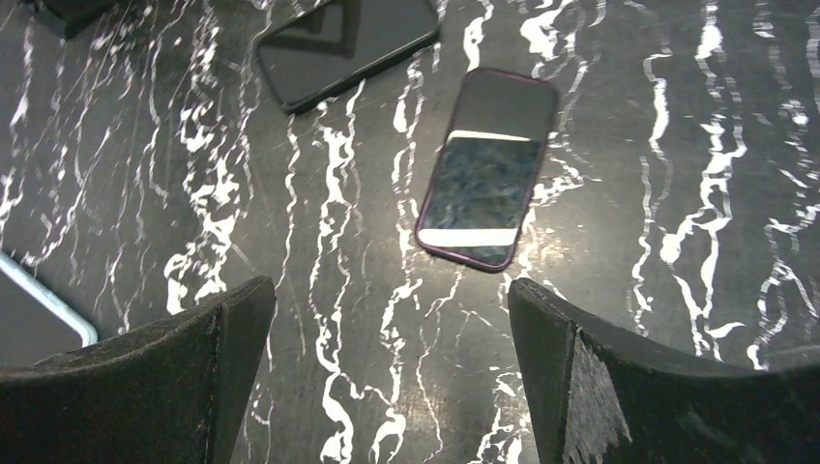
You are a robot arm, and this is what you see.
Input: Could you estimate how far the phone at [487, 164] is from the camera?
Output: 0.31 m
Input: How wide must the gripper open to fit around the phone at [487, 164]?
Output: 0.07 m
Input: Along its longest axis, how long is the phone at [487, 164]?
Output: 0.15 m
